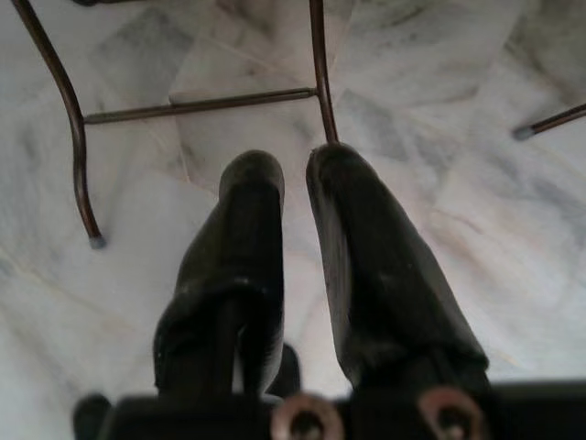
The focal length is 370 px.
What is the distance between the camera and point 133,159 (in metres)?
0.746

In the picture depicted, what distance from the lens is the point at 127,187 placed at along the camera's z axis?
0.722m

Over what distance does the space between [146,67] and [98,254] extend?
43.3 centimetres

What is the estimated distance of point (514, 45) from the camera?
2.737 feet

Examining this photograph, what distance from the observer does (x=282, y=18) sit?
85.6cm

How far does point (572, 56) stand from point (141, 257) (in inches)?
40.18

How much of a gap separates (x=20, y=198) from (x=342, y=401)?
86.5cm

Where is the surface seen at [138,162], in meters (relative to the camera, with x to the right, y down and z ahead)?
(-0.313, -0.105, 0.743)

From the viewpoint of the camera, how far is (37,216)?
0.707m

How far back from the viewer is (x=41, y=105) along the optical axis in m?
0.810

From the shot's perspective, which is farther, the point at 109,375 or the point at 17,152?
the point at 17,152

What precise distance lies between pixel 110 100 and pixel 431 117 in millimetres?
698

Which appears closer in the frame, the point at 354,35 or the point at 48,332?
the point at 48,332

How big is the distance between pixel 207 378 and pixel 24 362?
762 mm

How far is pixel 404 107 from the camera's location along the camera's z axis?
780mm

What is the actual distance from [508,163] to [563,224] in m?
0.149

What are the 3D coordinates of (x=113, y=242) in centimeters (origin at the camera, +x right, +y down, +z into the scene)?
(-33.6, 5.3, 68.7)

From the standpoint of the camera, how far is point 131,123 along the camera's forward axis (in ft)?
2.556

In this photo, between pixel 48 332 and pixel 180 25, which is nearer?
pixel 48 332

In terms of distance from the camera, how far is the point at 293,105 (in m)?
0.785

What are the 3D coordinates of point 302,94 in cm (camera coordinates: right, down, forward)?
(1.8, -21.3, 65.6)
